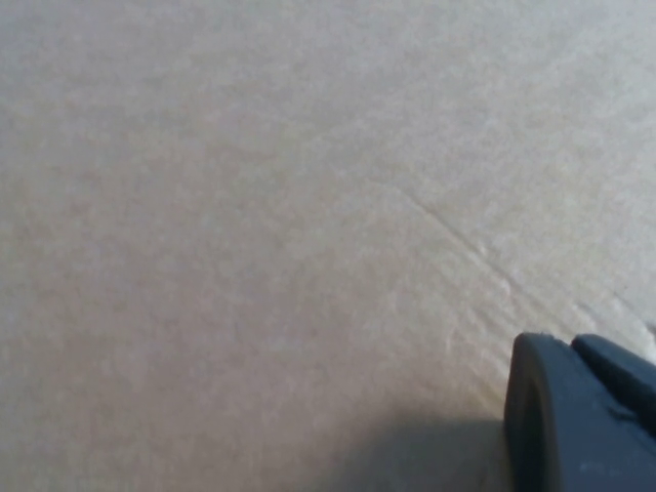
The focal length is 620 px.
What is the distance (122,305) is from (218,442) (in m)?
0.04

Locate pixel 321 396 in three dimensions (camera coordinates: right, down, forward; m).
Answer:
(-0.002, 0.030, 0.130)

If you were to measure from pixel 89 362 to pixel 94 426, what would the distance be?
0.57 inches

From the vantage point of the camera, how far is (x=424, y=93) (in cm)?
18.1

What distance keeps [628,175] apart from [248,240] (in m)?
0.10

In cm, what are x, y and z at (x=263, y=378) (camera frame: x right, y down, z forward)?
(-1.4, 2.7, 13.2)

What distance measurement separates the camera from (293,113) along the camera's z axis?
0.17 meters

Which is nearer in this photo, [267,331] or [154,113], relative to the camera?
[267,331]

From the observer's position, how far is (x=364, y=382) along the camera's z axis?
0.13m

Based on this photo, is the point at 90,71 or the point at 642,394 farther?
the point at 90,71

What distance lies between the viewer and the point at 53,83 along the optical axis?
18.2cm

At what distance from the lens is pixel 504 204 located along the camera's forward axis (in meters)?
0.16

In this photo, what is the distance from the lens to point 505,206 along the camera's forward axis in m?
0.16

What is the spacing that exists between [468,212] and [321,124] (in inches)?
1.89

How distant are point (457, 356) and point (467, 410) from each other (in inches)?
0.47

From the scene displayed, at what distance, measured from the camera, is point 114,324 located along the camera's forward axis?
13.9cm

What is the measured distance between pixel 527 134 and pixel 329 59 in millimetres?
62

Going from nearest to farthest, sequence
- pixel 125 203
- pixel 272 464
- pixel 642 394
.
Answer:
pixel 642 394
pixel 272 464
pixel 125 203

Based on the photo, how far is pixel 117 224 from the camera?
6.04 inches

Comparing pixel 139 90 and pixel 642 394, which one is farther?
pixel 139 90

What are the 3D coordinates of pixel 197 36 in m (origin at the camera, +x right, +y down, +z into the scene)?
(-0.041, -0.067, 0.195)

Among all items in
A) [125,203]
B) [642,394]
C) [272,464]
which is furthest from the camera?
[125,203]

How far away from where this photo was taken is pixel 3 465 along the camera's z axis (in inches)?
4.84
